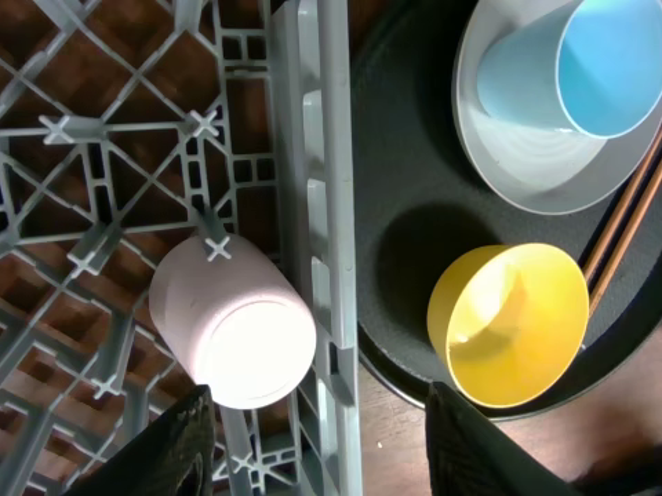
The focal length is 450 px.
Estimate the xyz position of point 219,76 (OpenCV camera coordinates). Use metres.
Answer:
(-0.062, -0.096, 0.248)

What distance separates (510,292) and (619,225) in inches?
4.67

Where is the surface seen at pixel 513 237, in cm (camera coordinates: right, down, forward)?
(14.2, -0.8, 35.0)

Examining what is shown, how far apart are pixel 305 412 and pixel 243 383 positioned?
0.116 meters

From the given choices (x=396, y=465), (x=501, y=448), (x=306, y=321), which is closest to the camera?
(x=501, y=448)

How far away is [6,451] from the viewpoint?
264 millimetres

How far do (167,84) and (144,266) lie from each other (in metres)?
0.105

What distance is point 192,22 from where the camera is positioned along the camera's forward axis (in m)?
0.231

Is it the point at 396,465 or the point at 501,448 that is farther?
the point at 396,465

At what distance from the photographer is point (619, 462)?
46.5 centimetres

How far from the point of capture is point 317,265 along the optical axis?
23.6 cm

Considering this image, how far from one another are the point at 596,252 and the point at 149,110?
355 millimetres

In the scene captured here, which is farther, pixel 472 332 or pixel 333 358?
pixel 472 332

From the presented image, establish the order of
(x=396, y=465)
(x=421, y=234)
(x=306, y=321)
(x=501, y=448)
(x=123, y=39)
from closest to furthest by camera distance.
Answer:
(x=501, y=448)
(x=306, y=321)
(x=123, y=39)
(x=421, y=234)
(x=396, y=465)

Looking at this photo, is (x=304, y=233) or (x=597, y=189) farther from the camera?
(x=597, y=189)

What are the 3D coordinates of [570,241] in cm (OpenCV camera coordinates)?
(19.6, -0.5, 36.9)

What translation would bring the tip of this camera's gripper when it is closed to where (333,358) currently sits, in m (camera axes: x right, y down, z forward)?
(0.004, 0.025, 0.142)

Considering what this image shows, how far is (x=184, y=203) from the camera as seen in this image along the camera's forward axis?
0.833ft

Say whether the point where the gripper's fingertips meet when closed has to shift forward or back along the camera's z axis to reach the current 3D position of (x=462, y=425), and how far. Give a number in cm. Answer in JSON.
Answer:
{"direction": "back", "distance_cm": 2.2}

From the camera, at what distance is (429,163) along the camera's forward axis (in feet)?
1.025

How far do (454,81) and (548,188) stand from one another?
0.404 ft

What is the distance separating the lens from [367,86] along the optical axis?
28.6 centimetres

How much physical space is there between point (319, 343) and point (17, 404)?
0.575 ft

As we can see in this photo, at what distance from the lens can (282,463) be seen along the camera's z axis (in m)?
0.312

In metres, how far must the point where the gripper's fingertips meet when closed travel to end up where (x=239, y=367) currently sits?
0.100

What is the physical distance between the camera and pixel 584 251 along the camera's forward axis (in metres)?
0.376

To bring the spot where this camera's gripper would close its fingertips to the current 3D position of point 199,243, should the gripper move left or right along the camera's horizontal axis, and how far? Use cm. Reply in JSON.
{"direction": "left", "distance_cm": 6.7}
